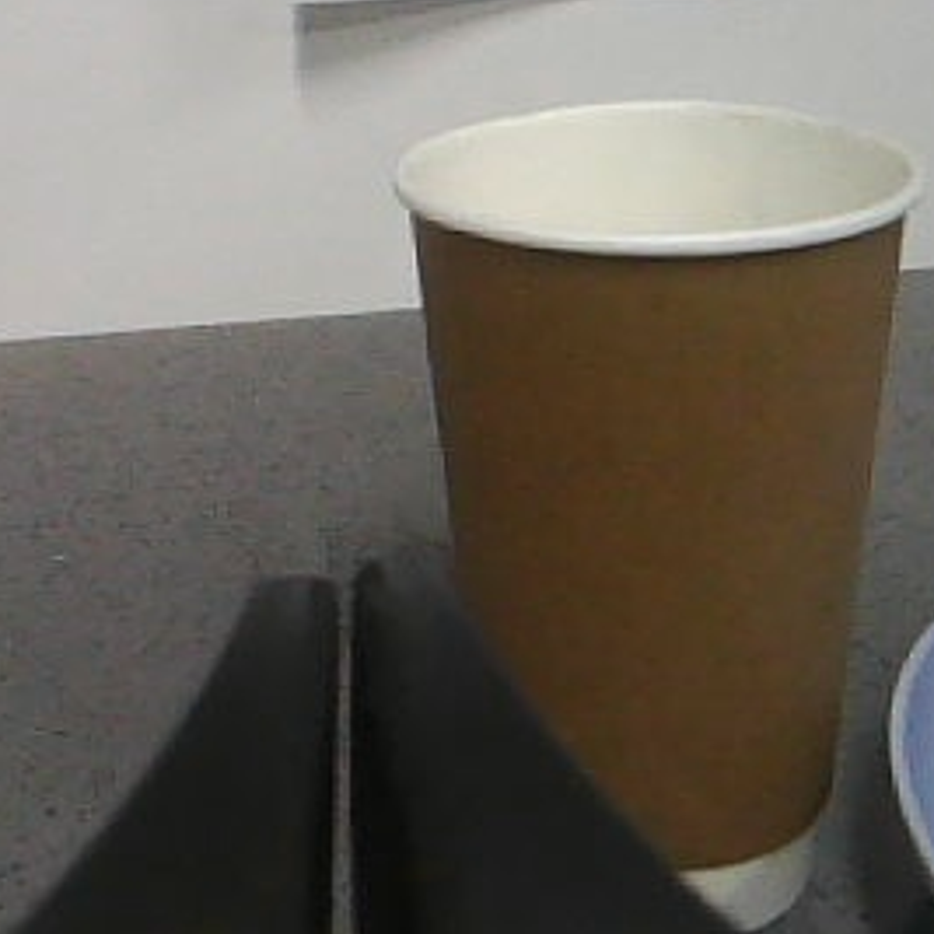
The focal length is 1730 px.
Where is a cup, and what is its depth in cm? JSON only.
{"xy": [655, 278], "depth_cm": 24.9}
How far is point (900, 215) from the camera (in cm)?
26.2
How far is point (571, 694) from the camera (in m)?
0.285
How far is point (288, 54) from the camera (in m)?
0.609
